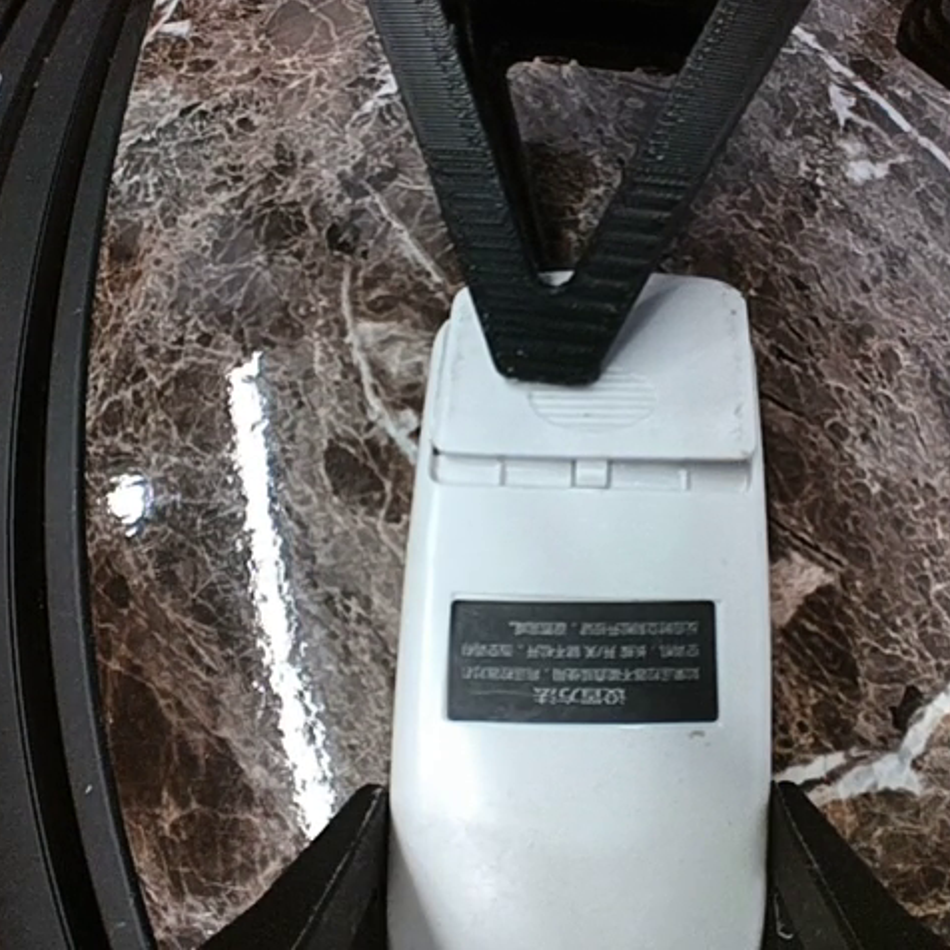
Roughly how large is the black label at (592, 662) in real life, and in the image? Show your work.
Physical span ≈ 3.6 cm
Edge pixels: (450, 661), (715, 664)
Apparent span = sqrt((715 - 450)^2 + (664 - 661)^2) = 265 px
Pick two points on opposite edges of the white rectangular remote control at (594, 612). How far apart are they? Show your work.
Physical span ≈ 5.1 cm
Edge pixels: (404, 612), (767, 612)
Apparent span = 767 - 404 = 363 px
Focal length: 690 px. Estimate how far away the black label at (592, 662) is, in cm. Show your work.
Distance from the camera = focal length * physical span / apparent span = 690 * 3.6 / 265 = 9.4 cm
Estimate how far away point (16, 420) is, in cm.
11.4
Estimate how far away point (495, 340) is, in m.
0.100
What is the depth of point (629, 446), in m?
0.100
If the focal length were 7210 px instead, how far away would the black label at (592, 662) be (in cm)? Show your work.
Distance from the camera = focal length * physical span / apparent span = 7210 * 3.6 / 265 = 97.9 cm
